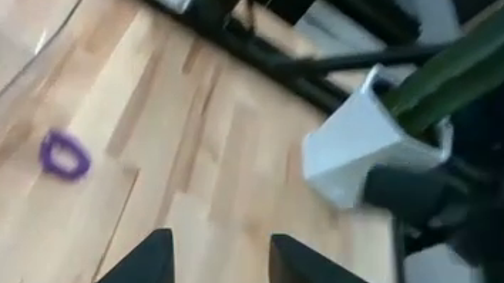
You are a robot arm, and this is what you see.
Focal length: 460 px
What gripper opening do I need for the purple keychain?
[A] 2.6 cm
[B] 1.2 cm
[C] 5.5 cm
[C] 5.5 cm
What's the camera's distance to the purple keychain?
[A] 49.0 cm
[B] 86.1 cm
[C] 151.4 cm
[A] 49.0 cm
